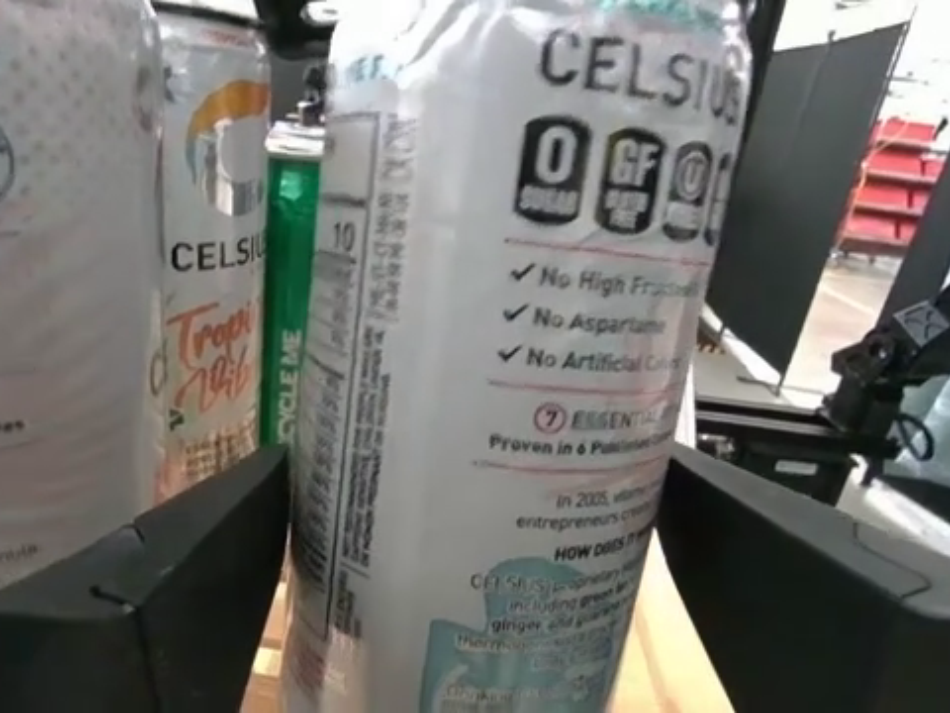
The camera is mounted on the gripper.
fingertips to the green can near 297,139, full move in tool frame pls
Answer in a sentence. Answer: Measured from the fingertips in the tool frame, the green can near 297,139 lies 5.2 centimeters left, 5.2 centimeters up and 13.7 centimeters forward.
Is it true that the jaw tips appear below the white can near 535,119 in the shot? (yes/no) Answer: Yes.
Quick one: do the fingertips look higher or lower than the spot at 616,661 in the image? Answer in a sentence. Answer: In the image, the fingertips appear higher than the spot at 616,661.
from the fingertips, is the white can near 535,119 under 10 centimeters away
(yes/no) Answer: Yes.
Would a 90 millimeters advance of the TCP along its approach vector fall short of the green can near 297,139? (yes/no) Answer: Yes.
